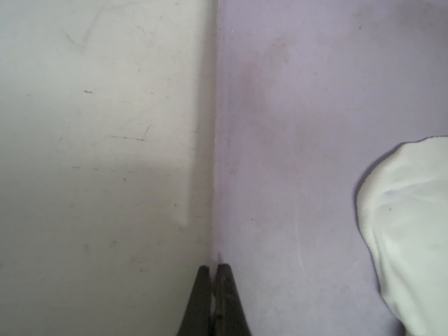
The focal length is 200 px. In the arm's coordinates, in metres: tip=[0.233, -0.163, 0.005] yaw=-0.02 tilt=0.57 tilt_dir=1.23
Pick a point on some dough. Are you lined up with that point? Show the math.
Dough: pixel (434, 227)
Spot straight below the gripper: (209, 272)
Offset right in the picture: about 0.131 m
Offset up in the picture: about 0.016 m
Picture right, in the arm's axes = (cos(yaw), sin(yaw)) = (cos(-0.02), sin(-0.02)) = (1.000, -0.020)
Picture up, in the arm's axes = (-sin(yaw), cos(yaw)) = (0.020, 1.000)
Move = offset right * picture right + offset up * picture up = 0.131 * (1.000, -0.020) + 0.016 * (0.020, 1.000) = (0.131, 0.013) m
Goal = tip + move = (0.233, -0.163) + (0.131, 0.013) = (0.364, -0.150) m
Length of the move = sqrt(0.131^2 + 0.013^2) = 0.132 m
Lined up (within 0.02 m)? 0.132 >= 0.02, so no
